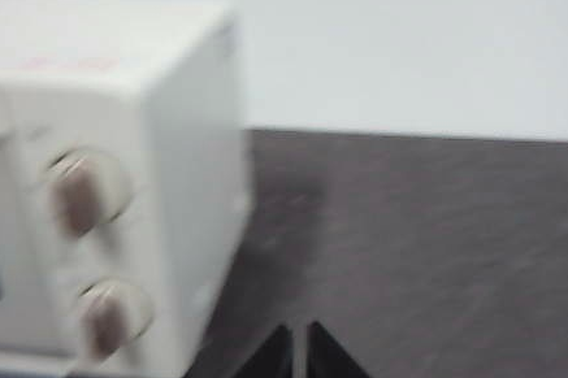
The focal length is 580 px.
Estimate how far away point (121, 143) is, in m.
0.259
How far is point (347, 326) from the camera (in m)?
0.421
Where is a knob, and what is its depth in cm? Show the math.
Position in the image: (91, 186)
Endpoints: (70, 152), (105, 223)
Size in pixels = √((105 - 70)² + (223 - 152)²) = 79 px
True size ≈ 3.7 cm
Distance = focal length · true size / size in pixels = 580 · 3.7 / 79 = 27.2 cm
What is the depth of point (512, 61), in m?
0.694
